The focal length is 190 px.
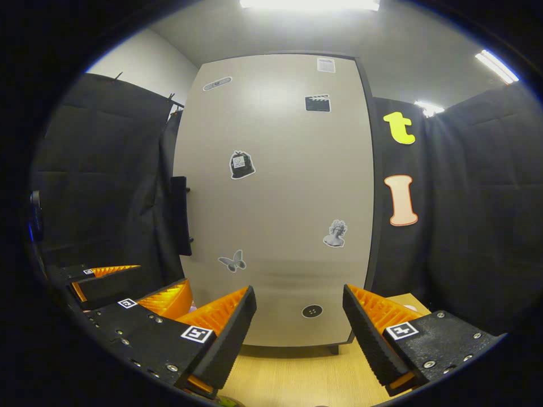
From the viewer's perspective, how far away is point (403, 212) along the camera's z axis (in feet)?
2.411

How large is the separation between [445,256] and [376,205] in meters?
0.829

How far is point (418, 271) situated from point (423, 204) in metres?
0.427

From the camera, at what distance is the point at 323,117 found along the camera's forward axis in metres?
0.274

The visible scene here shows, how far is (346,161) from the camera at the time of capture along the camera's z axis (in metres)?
0.273

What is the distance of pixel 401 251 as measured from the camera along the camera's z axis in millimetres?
707

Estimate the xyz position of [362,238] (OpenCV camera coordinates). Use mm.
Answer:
(152, 67, 271)

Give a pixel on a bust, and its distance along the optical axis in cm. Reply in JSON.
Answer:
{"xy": [336, 233], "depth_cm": 27.5}

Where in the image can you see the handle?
[180,216]

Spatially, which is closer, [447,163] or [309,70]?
[309,70]

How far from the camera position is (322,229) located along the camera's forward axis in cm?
27.8

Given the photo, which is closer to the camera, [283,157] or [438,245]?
[283,157]

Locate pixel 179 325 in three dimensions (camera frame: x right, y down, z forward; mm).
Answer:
(-57, 77, 70)

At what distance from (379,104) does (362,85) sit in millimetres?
850

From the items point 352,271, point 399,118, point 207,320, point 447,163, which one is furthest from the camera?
point 399,118

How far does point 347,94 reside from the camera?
10.56 inches

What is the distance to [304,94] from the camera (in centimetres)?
27.6

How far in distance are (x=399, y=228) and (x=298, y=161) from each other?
0.766m

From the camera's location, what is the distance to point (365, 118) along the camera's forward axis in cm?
26.7
